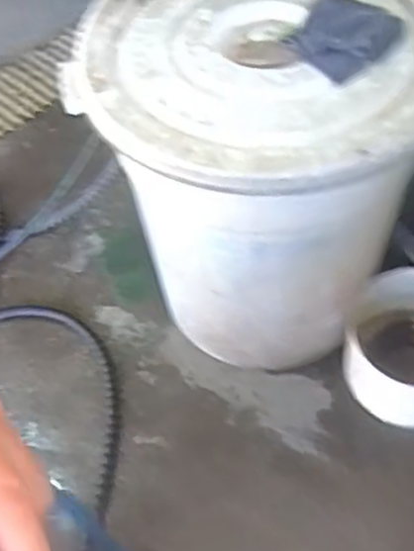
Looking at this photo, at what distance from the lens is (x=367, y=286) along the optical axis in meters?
1.503

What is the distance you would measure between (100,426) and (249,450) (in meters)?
0.341

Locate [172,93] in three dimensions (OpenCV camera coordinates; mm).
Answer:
(-55, -289, 1098)

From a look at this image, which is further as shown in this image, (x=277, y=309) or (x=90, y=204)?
(x=90, y=204)

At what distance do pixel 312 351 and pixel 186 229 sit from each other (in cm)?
49.6

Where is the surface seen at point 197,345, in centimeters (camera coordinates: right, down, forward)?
(-2.3, 16.2, 162.8)

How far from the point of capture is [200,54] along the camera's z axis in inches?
44.39

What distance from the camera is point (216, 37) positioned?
3.799 ft

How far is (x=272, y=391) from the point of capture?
1579 mm

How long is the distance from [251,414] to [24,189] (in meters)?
0.970

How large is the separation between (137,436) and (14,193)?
884 millimetres

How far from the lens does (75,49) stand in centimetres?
120.3

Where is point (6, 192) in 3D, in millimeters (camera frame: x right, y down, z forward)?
(-603, -250, 2073)

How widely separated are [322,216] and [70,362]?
2.841ft

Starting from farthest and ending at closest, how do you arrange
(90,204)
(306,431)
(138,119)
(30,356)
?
1. (90,204)
2. (30,356)
3. (306,431)
4. (138,119)

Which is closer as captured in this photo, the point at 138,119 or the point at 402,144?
the point at 402,144

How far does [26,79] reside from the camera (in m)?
2.490

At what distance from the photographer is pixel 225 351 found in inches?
63.06

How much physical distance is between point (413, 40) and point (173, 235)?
1.664ft

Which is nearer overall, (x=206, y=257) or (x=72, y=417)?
(x=206, y=257)

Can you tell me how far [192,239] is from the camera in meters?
1.208

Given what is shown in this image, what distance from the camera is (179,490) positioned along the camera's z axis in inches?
59.60

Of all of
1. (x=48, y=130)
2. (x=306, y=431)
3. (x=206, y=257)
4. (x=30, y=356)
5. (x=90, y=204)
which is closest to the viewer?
(x=206, y=257)
